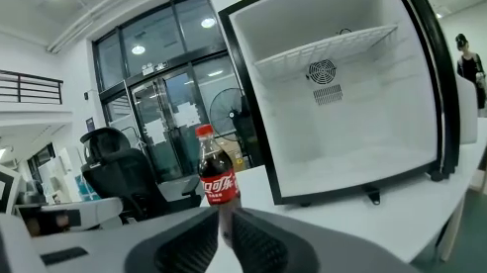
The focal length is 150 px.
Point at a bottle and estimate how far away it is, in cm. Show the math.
Position in the image: (216, 170)
Edge pixels: (204, 189), (234, 179)
Size in pixels = √((234 - 204)² + (189 - 179)²) = 32 px
Physical size ≈ 5.2 cm
Distance from the camera = focal length × physical size / size in pixels = 150 × 5.2 / 32 = 24.4 cm
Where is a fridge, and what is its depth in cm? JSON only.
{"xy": [340, 57], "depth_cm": 36.2}
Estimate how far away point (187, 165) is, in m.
3.426
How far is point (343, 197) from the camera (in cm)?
28.4
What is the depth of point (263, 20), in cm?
29.2
